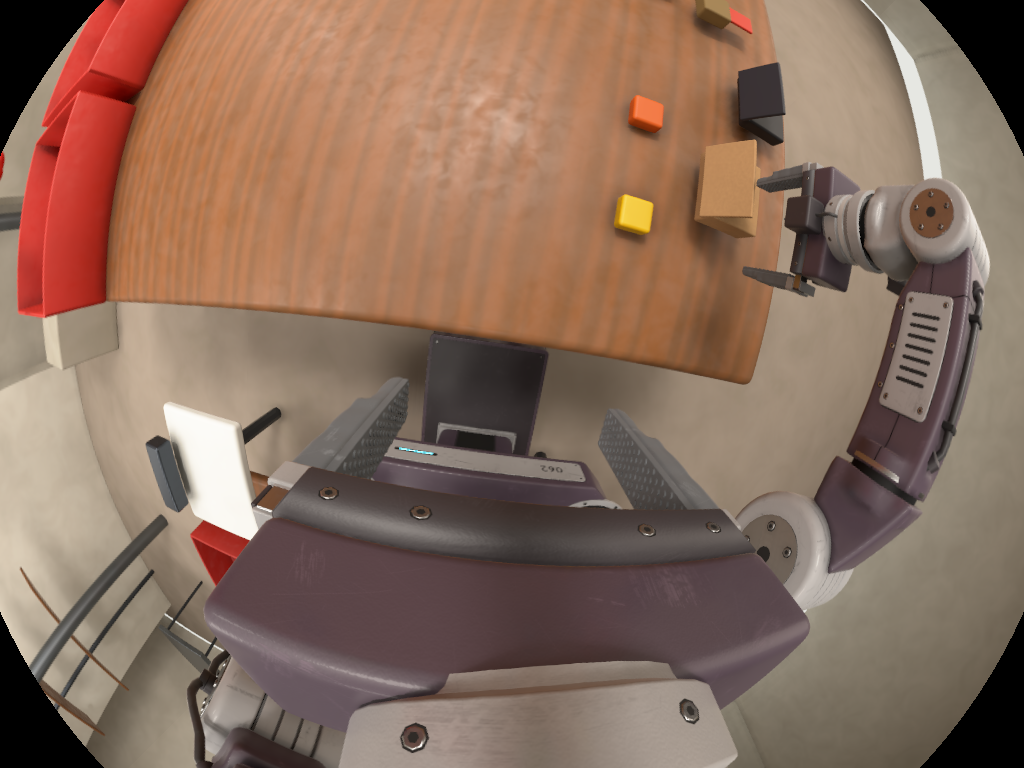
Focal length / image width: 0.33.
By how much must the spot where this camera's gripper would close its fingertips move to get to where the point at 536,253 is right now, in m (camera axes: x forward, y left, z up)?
(0.270, -0.037, 0.202)

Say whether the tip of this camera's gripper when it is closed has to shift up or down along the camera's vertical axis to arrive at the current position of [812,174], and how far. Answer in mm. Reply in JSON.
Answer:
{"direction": "up", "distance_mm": 216}

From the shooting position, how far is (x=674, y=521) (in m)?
0.072

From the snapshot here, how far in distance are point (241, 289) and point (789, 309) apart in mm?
2117

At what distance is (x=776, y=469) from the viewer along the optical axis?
1615mm

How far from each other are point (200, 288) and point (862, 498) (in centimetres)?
88.6

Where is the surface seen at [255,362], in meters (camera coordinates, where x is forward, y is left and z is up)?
(1.288, 1.225, 0.103)

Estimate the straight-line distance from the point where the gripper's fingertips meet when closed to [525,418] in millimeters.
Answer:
980

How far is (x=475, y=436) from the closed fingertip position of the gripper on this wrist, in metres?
0.955

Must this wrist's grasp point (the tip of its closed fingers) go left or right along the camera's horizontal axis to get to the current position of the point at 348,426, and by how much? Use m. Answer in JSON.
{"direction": "left", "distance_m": 0.057}

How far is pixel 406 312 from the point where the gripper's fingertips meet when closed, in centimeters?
34.7

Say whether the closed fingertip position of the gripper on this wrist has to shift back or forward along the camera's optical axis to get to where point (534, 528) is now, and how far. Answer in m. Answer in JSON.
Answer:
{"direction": "back", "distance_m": 0.119}

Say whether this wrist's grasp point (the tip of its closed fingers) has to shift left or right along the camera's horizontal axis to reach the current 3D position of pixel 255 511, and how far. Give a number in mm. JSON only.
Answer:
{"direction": "left", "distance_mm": 61}

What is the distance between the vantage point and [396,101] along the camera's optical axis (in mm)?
368

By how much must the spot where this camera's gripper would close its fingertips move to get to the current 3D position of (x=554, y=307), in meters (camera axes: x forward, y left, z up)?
(0.295, -0.064, 0.128)

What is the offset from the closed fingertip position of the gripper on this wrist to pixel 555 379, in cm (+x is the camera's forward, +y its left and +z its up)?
(119.0, -18.1, 3.5)

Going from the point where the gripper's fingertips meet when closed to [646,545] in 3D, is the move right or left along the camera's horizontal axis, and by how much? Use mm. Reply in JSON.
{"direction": "right", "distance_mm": 32}

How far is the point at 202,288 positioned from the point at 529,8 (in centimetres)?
77.2

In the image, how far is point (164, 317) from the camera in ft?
3.829

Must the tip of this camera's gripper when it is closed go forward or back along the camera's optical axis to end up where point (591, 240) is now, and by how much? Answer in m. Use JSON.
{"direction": "forward", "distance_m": 0.266}
